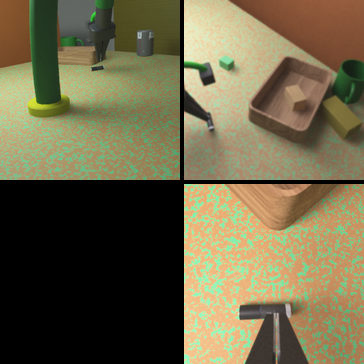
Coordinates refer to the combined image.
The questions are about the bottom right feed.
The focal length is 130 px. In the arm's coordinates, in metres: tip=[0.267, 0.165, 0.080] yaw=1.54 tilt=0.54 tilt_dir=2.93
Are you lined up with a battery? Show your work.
Battery: pixel (262, 311)
Going straight down, the gripper lands at: (274, 315)
Gap right in the picture: about -0.011 m
Gap up in the picture: about 0.005 m
Picture right, in the arm's axes = (cos(yaw), sin(yaw)) = (cos(1.54), sin(1.54)) = (0.031, 1.000)
Picture up, in the arm's axes = (-sin(yaw), cos(yaw)) = (-1.000, 0.031)
Move = gap right * picture right + gap up * picture up = -0.011 * (0.031, 1.000) + 0.005 * (-1.000, 0.031) = (-0.005, -0.011) m
Goal = tip + move = (0.267, 0.165) + (-0.005, -0.011) = (0.262, 0.154) m
Length of the move = sqrt((-0.005)^2 + (-0.011)^2) = 0.012 m
Lined up (within 0.02 m)? 0.012 < 0.02, so yes
